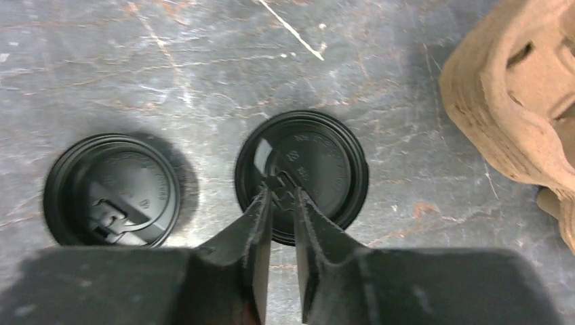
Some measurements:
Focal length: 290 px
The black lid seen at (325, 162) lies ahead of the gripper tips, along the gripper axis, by 5.0cm.
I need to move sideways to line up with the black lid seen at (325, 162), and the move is 3.0cm to the right.
